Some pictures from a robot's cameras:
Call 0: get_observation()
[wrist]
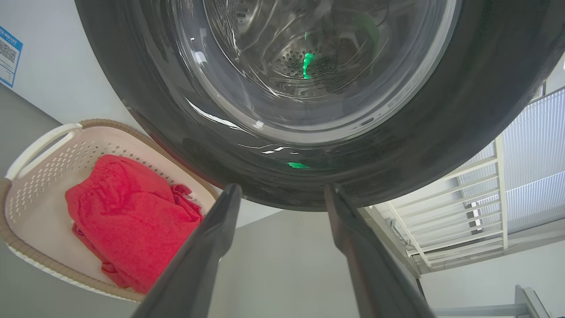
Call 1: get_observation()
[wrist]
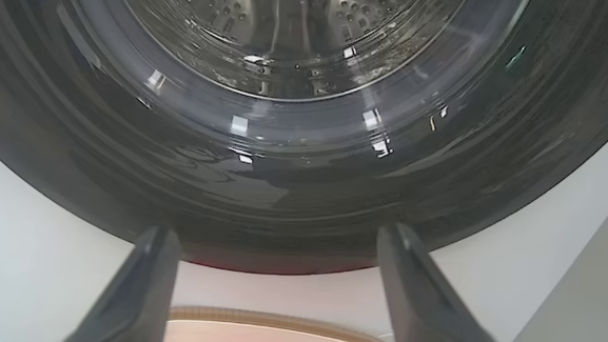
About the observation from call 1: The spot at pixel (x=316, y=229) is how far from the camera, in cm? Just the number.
39.1
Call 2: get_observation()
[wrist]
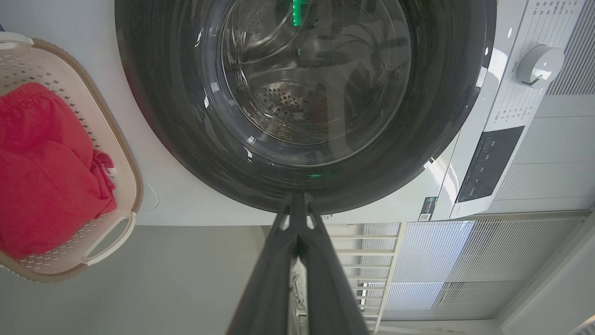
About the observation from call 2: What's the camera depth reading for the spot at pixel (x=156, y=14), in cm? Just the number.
26.5
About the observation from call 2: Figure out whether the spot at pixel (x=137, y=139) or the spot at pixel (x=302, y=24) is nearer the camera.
spot at pixel (x=302, y=24)
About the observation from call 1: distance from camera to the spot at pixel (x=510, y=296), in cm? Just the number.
45.5
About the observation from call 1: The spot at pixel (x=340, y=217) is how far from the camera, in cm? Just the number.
38.9
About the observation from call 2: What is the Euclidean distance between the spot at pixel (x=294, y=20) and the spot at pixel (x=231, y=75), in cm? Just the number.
12.5
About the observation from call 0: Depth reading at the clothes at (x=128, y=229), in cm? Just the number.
34.3
